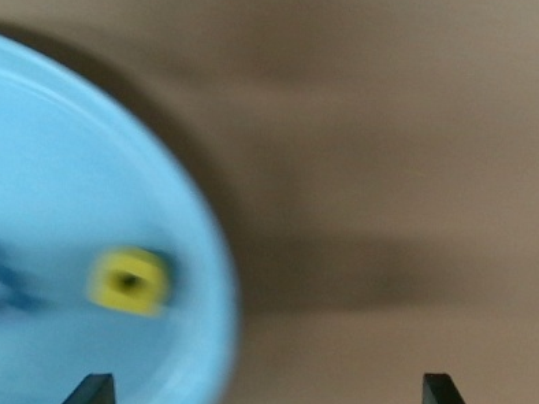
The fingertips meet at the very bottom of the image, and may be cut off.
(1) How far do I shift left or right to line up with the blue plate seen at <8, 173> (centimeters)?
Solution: Something like 9.3 cm to the left.
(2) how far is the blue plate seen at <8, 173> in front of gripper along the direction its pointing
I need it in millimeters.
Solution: 25 mm forward.
